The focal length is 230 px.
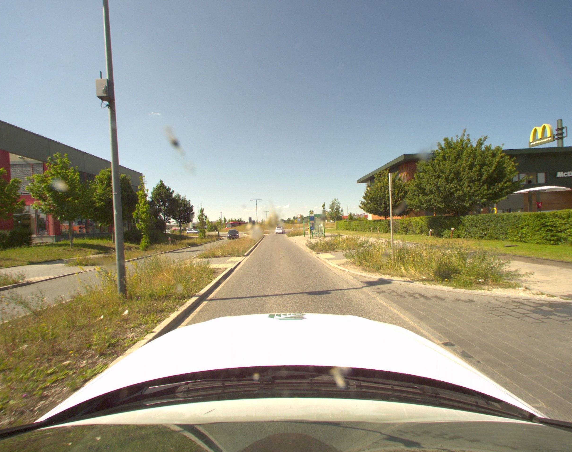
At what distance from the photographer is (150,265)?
7169mm

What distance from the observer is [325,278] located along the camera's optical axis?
6803mm

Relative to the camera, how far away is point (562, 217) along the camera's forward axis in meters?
9.25

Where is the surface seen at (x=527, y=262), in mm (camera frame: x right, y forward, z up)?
(7013, 6693, -1040)

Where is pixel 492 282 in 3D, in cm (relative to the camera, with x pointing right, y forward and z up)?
(462, 516, -125)

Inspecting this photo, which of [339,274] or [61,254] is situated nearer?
[339,274]

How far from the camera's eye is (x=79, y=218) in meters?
19.6

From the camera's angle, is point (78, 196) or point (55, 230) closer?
point (78, 196)

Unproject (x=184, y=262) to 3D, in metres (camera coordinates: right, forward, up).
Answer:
(-3.50, 7.81, -1.26)

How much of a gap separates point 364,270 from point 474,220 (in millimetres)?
10050

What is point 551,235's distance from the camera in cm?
969

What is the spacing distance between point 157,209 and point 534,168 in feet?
175

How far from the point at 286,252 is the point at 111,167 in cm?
1029

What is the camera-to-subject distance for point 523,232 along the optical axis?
10.7 metres

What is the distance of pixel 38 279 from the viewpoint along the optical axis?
863cm

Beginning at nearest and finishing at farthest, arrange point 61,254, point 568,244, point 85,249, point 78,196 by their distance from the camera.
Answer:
point 568,244 < point 61,254 < point 78,196 < point 85,249

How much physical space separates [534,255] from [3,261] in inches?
1031

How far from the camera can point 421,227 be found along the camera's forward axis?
18.1 meters

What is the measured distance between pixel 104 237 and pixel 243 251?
26.2 m

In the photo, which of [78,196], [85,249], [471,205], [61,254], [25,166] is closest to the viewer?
[471,205]

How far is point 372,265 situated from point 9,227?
31489mm

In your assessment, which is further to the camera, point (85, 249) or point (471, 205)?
point (85, 249)

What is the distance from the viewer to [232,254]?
12.6m
